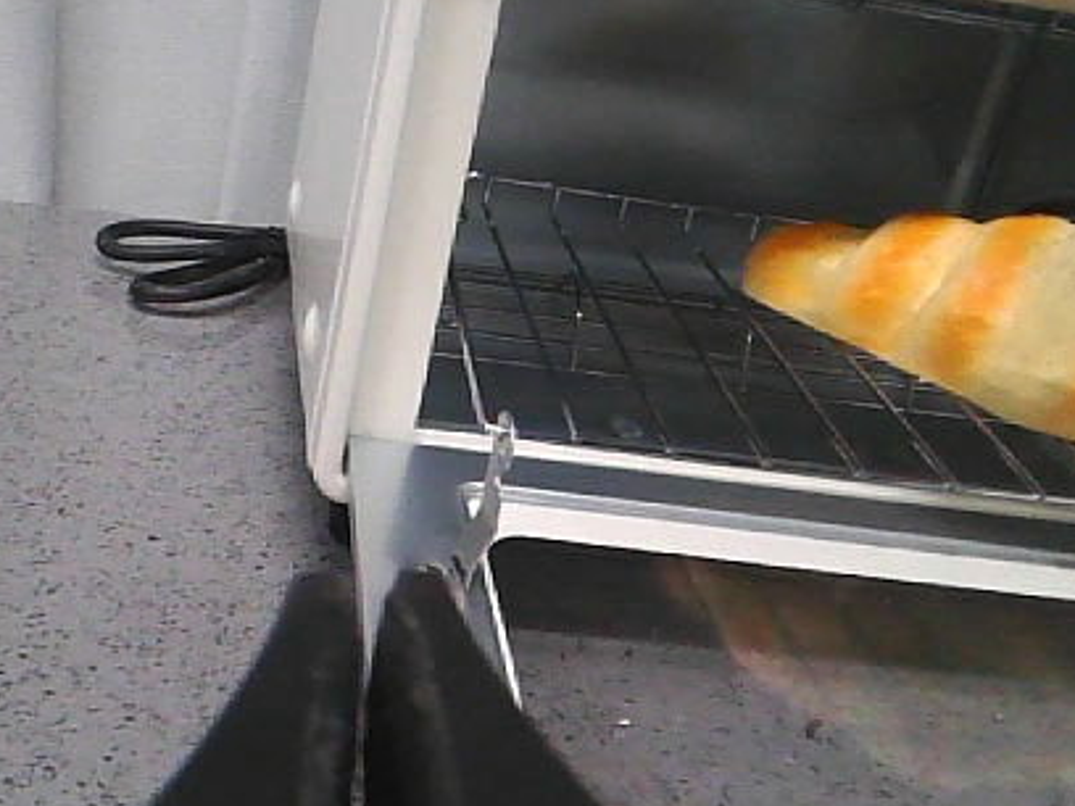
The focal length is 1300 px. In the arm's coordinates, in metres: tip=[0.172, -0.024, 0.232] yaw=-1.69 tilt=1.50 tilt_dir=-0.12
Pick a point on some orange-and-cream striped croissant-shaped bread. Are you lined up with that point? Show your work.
Orange-and-cream striped croissant-shaped bread: pixel (1071, 325)
Where the gripper would land if lowered straight down: below the picture
Gap right in the picture ≈ 0.182 m
Gap up in the picture ≈ 0.202 m
Picture right, in the arm's axes = (cos(yaw), sin(yaw)) = (cos(-1.69), sin(-1.69)) = (-0.119, -0.993)
Picture up, in the arm's axes = (-sin(yaw), cos(yaw)) = (0.993, -0.119)
Move = gap right · picture right + gap up · picture up = 0.182 · (-0.119, -0.993) + 0.202 · (0.993, -0.119) = (0.179, -0.205) m
New position = tip + move = (0.172, -0.024) + (0.179, -0.205) = (0.351, -0.229) m
Distance to move = √(0.179² + (-0.205)²) = 0.272 m
Lined up (within 0.02 m)? 0.272 ≥ 0.02, so no
